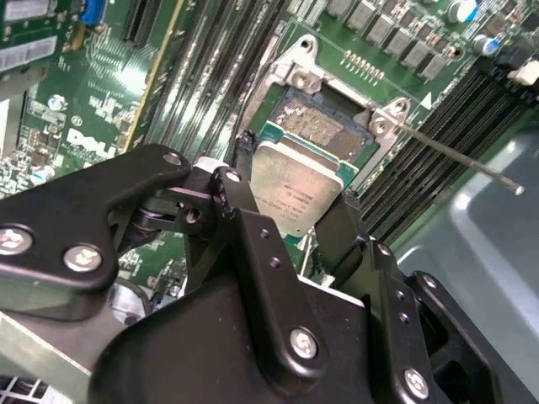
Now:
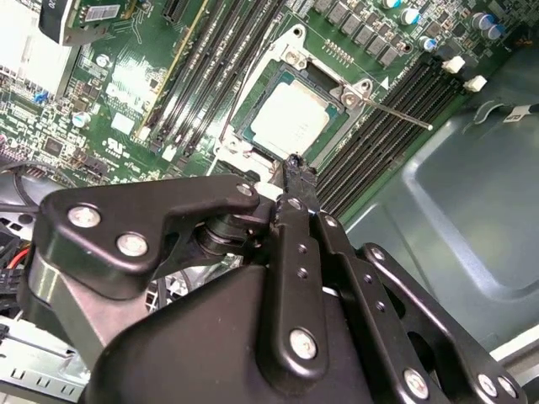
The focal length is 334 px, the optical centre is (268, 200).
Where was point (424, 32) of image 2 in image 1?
[482, 29]
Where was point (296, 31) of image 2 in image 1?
[304, 44]
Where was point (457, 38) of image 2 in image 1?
[528, 33]
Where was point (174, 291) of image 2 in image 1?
hidden
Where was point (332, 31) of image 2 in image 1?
[353, 40]
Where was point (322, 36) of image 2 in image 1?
[341, 47]
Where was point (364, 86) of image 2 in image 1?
[398, 107]
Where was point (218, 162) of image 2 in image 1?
hidden
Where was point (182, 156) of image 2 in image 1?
hidden
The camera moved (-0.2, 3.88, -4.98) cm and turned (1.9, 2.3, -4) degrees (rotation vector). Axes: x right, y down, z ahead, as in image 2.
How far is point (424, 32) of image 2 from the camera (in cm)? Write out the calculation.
Match in image 1: (482, 29)
Lens distortion: small
Without the rotation = (482, 29) rotated by (-1.9, -2.3, 4) degrees = (471, 61)
Shift in x = 471 - 424 = 47 px
Pixels from centre = 471 - 268 = 203 px
Depth = (focal length × move right - pixels from centre × move ahead) / shift = (334 × (-0.2) - 203 × (-4.98)) / 47 = (-66.8 - (-1010.94)) / 47 = 944.14 / 47 = 20.1 cm
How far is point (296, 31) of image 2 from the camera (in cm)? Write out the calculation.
Match in image 1: (304, 44)
Lens distortion: small
Without the rotation = (304, 44) rotated by (-1.9, -2.3, 4) degrees = (300, 60)
Shift in y = 60 - 31 = 29 px
Pixels from centre = 60 - 200 = -140 px
Depth = (focal length × move down - pixels from centre × move ahead) / shift = (334 × 3.88 - (-140) × (-4.98)) / 29 = (1295.92 - 697.2) / 29 = 598.72 / 29 = 20.6 cm
